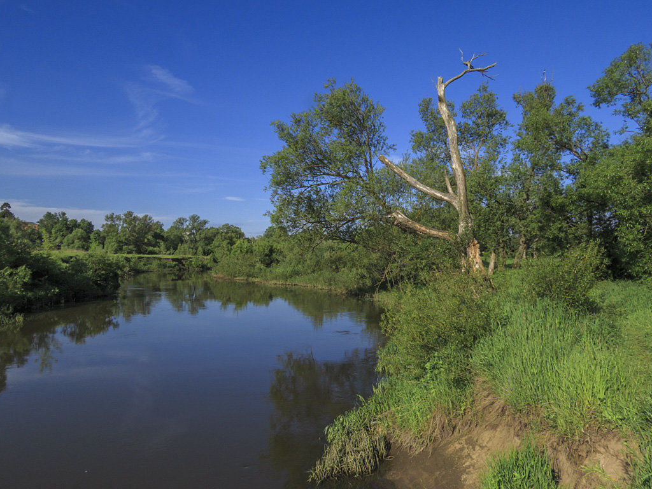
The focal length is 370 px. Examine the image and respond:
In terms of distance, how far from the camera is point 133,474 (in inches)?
286

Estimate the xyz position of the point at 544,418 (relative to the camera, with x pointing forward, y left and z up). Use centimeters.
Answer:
(565, -325, -258)

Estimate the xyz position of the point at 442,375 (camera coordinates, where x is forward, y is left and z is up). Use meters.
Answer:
(7.61, -2.36, -2.65)

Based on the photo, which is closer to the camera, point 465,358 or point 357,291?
point 465,358

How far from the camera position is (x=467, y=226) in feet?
39.4

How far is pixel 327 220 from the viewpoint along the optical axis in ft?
61.6

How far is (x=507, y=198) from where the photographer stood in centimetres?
1975

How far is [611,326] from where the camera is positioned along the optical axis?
26.4ft

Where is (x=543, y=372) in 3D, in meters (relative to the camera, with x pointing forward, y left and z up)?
(6.03, -3.46, -2.03)

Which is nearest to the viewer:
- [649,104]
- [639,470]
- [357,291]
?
[639,470]

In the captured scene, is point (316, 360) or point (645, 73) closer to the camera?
point (316, 360)

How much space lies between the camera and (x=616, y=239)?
16844 millimetres

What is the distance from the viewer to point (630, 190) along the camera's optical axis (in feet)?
44.2

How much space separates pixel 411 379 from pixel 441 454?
2.12 metres

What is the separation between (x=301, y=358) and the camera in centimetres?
1501

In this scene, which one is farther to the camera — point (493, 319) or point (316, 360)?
point (316, 360)

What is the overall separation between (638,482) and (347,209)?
44.9 feet

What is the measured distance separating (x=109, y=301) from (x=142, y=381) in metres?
21.6

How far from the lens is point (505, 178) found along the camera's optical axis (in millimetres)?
19611

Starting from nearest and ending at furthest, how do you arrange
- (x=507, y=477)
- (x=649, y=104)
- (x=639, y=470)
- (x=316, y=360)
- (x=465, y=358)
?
(x=639, y=470)
(x=507, y=477)
(x=465, y=358)
(x=316, y=360)
(x=649, y=104)

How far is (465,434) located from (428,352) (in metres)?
1.92

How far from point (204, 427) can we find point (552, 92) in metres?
31.5

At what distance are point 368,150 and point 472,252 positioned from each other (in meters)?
9.66
